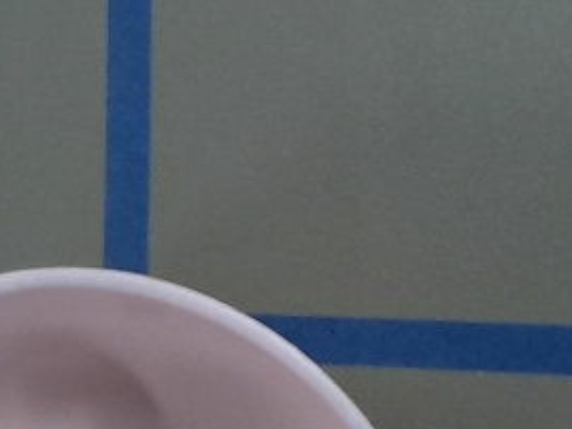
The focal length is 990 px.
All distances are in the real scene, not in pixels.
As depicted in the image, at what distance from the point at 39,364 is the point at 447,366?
0.265 feet

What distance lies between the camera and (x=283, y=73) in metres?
0.208

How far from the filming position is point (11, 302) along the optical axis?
0.165 metres

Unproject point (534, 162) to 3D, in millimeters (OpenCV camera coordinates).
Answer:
(50, -11, 201)

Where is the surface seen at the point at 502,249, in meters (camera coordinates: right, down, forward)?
(0.044, 0.007, 0.201)

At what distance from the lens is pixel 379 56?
205mm

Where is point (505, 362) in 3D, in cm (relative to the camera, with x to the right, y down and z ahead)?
(4.4, 3.0, 20.1)

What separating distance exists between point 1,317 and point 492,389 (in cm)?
9.8

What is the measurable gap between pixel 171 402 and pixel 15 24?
0.294 ft

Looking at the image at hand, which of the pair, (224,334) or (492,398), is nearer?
(224,334)

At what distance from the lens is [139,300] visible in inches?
6.48

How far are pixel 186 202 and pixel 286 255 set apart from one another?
2.4cm

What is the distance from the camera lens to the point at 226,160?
209 millimetres

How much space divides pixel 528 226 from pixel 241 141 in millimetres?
62

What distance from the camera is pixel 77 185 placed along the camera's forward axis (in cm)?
21.3

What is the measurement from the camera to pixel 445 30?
0.204 metres

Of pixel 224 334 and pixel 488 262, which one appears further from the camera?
pixel 488 262

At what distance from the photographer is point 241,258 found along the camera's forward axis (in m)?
0.208

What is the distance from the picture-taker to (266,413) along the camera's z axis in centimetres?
18.2

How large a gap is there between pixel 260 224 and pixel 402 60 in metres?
0.045
